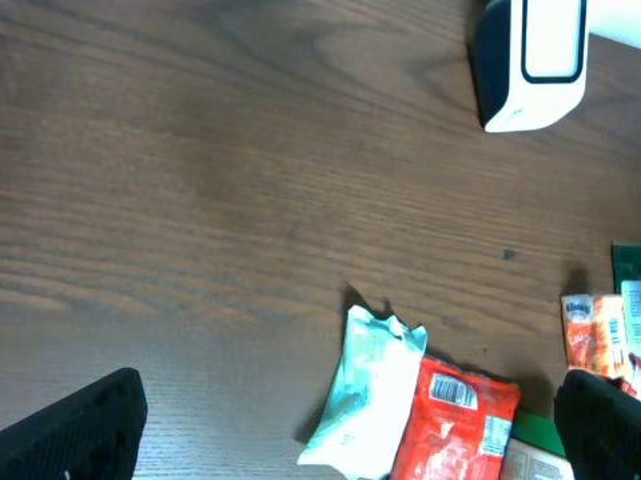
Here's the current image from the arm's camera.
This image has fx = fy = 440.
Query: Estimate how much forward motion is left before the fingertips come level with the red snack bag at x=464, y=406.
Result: About 194 millimetres along the axis.
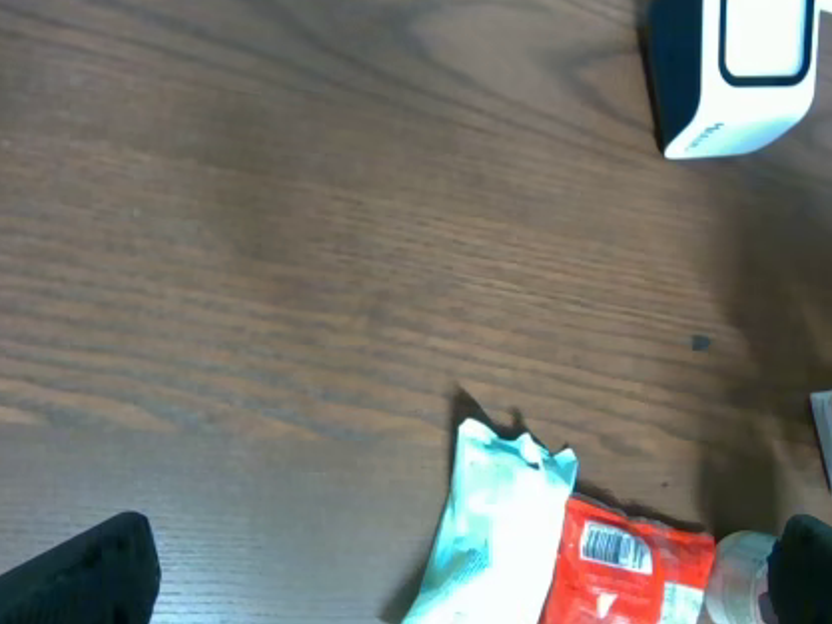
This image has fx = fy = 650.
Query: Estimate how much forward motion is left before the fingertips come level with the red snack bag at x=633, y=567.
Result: About 195 millimetres along the axis.
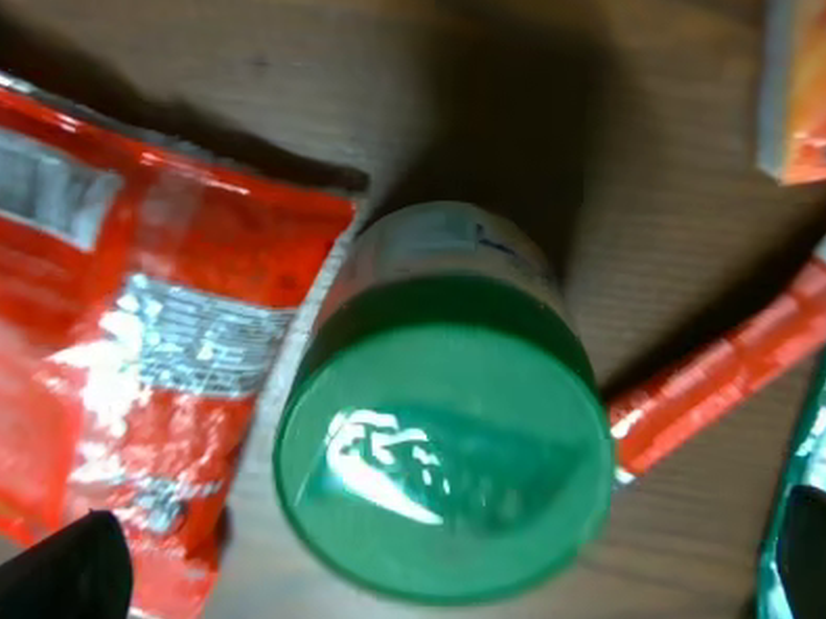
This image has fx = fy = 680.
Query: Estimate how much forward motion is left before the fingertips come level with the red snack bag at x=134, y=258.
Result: About 85 millimetres along the axis.
